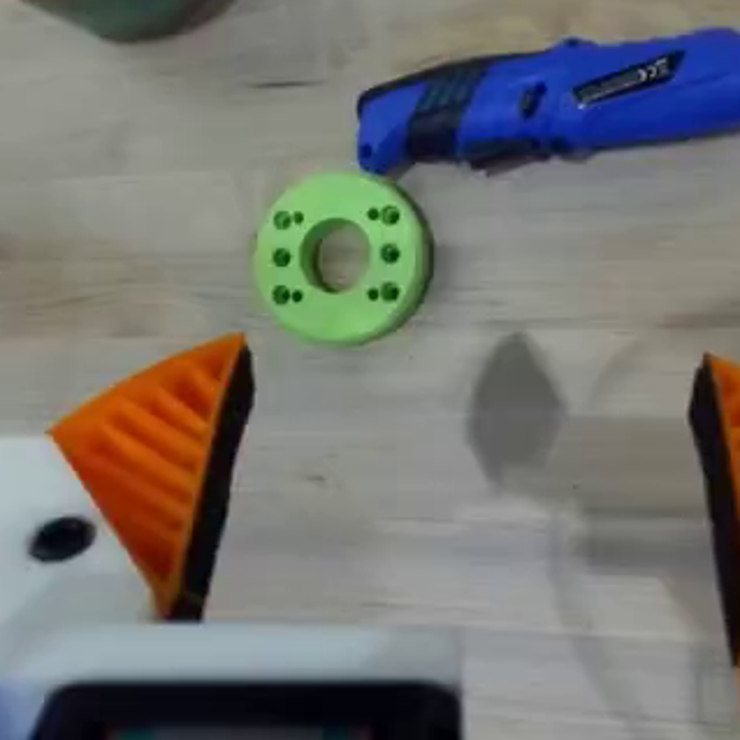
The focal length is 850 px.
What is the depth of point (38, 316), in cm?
48.3
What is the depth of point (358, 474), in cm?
43.5
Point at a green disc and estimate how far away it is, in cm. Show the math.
Location: (344, 318)
Edges: (255, 247), (428, 269)
Span in the image = sqrt((428 - 255)**2 + (269 - 247)**2) = 174 px
Physical span ~ 9.1 cm
Depth = focal length * physical span / span in the image = 850 * 9.1 / 174 = 44.5 cm
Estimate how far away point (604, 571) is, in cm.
40.5
